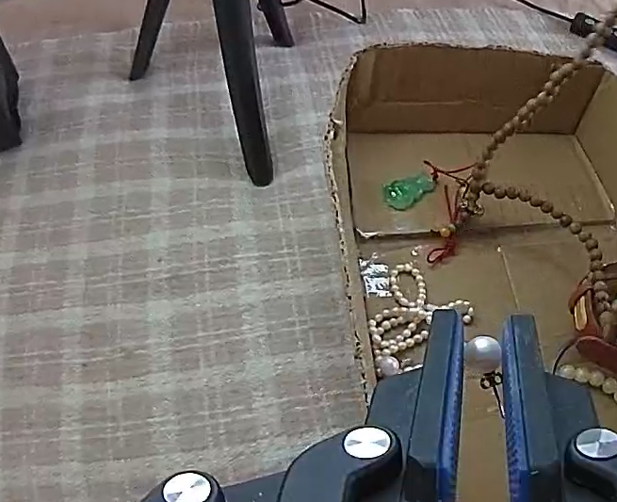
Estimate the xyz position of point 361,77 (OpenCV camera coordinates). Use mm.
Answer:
(28, -98, 319)

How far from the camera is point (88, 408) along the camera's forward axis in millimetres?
260

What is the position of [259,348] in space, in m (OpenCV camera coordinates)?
(-0.025, 0.047, 0.277)

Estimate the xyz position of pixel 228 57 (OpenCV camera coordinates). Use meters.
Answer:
(-0.048, -0.104, 0.309)

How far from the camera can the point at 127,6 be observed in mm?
439

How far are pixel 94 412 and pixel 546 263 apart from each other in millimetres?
246

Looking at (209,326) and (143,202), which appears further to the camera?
(143,202)

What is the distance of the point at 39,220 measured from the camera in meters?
0.319

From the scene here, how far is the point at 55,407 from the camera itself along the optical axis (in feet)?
0.848

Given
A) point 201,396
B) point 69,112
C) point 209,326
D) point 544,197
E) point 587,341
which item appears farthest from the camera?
point 69,112

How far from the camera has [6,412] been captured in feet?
0.838

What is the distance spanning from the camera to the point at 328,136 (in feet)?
0.876

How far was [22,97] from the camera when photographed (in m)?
0.379

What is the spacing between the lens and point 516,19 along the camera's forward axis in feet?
1.439

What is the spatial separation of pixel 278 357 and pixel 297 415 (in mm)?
31

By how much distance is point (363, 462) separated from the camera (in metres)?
0.076

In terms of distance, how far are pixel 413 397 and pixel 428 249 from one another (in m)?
0.217

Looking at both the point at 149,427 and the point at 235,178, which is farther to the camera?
the point at 235,178

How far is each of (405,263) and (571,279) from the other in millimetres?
91

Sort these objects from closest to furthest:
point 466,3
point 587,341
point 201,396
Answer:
point 587,341, point 201,396, point 466,3

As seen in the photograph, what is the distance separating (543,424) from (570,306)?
0.211 m

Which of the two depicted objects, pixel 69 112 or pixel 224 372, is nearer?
pixel 224 372
